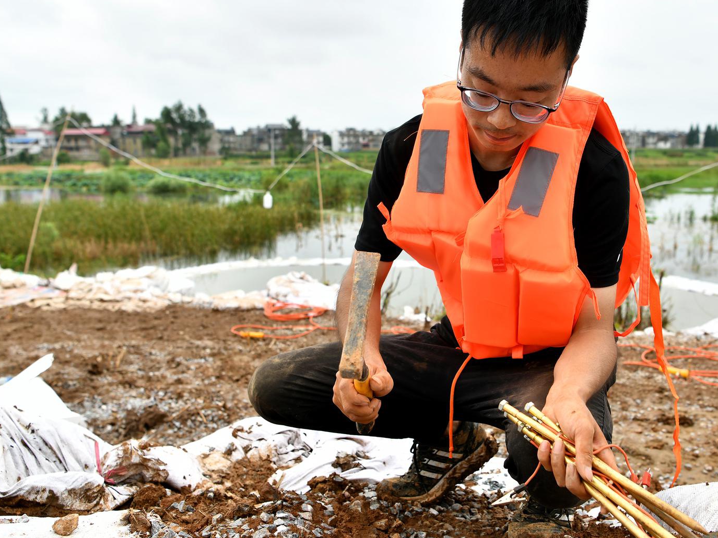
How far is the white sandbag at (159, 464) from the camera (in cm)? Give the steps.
Endpoints: (101, 461), (201, 469)
Physical span ≈ 35.1 cm
Span in the image = √((201 − 101)² + (469 − 461)²) = 100 px
Focal length ≈ 660 px
Distance = focal length × physical span ÷ span in the image = 660 × 35.1 ÷ 100 = 231.7 cm
